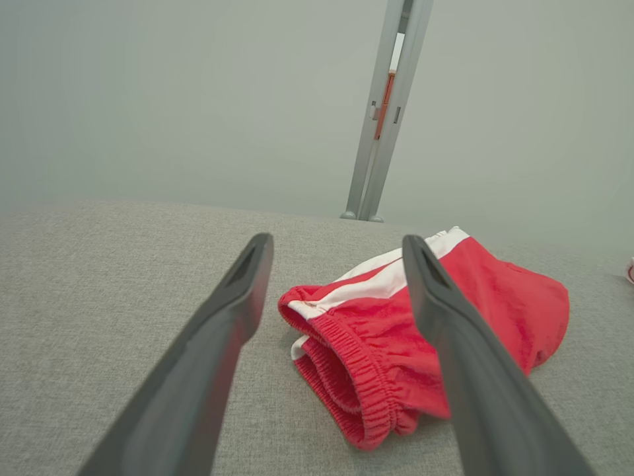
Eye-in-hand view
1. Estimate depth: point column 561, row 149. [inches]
About 29.3 inches
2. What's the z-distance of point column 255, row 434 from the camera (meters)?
About 0.195 meters
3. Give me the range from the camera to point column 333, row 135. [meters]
About 0.702 meters
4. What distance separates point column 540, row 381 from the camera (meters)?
About 0.253 meters
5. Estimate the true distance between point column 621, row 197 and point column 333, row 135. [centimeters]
About 81.3 centimeters
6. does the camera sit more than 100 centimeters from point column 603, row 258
Nope
